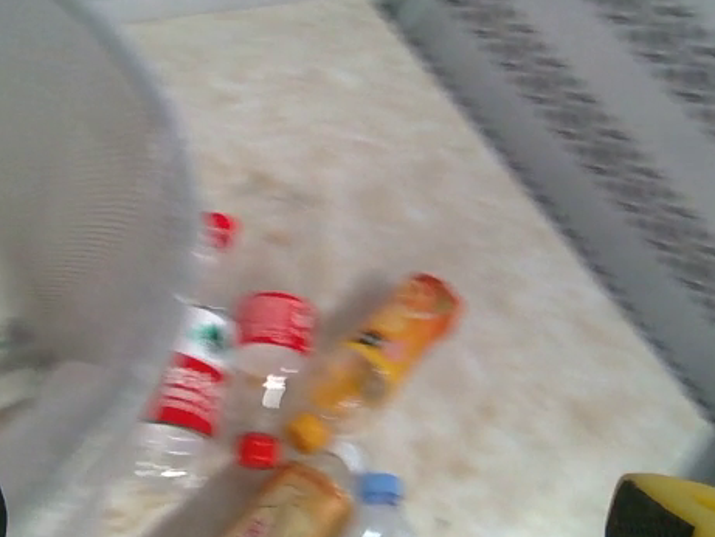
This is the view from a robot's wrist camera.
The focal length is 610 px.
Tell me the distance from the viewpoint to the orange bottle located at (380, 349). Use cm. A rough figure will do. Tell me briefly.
Around 49 cm.

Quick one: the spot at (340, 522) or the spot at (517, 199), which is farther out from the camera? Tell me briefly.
I'd go with the spot at (517, 199).

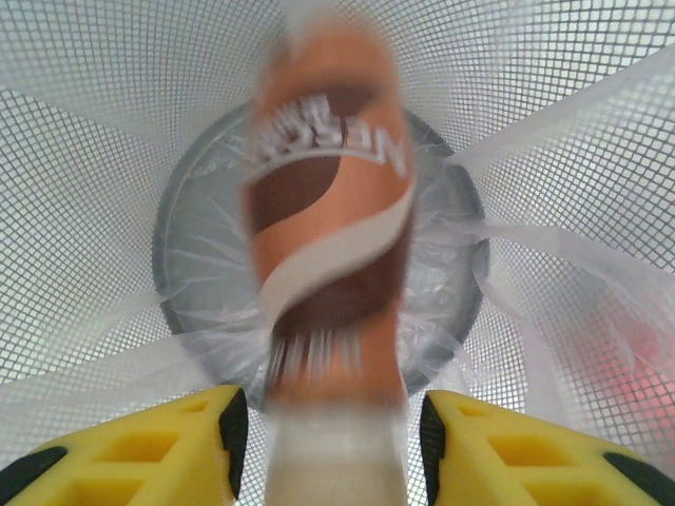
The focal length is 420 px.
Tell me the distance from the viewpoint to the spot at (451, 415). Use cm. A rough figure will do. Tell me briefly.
Around 8 cm.

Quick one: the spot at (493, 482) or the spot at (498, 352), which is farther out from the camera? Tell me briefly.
I'd go with the spot at (498, 352).

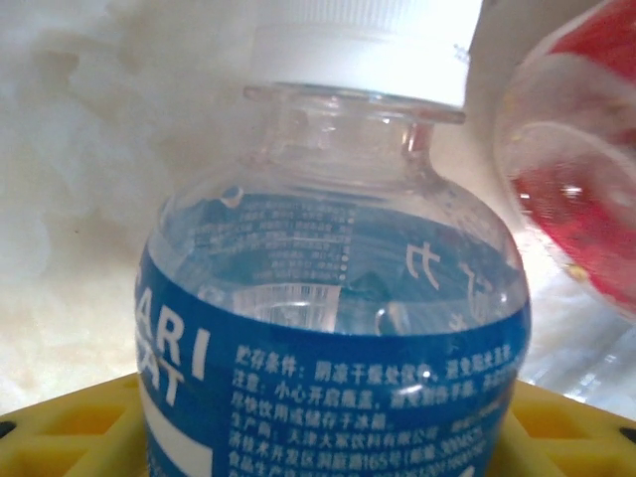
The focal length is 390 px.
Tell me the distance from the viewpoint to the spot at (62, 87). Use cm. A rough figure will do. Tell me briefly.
Around 12 cm.

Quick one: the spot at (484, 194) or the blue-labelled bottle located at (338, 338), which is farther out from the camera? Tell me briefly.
I'd go with the spot at (484, 194).

